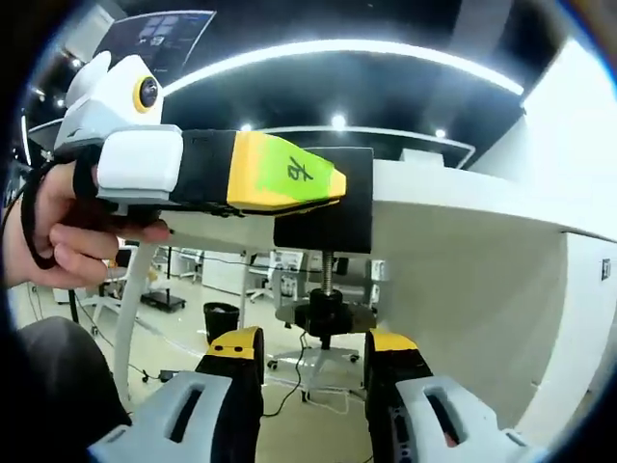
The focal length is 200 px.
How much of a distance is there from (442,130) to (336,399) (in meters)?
3.654

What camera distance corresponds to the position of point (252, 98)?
2505 mm

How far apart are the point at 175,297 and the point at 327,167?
2362 mm

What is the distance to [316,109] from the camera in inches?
107.34

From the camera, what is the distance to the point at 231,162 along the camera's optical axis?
0.201 feet

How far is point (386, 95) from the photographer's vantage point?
88.23 inches

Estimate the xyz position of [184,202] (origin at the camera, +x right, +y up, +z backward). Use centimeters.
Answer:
(-4.8, 1.1, -6.1)

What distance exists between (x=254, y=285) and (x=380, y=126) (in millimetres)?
3297

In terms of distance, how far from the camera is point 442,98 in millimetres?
1997

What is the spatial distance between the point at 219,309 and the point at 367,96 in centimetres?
302.9

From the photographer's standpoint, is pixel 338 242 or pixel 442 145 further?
pixel 442 145

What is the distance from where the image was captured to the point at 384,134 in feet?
9.681

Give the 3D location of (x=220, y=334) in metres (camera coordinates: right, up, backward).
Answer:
(-0.637, -0.672, -1.097)

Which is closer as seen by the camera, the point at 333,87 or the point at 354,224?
the point at 354,224

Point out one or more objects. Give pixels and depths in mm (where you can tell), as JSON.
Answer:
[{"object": "desk leg", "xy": [130, 309]}, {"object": "black clamp fixture", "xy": [333, 217], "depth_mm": 98}, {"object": "bin", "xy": [220, 318], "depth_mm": 1104}, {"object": "white desk", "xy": [463, 207], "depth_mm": 90}]

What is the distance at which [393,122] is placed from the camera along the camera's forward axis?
2750 mm

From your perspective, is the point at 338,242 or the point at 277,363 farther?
the point at 277,363

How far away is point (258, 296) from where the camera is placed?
2850mm
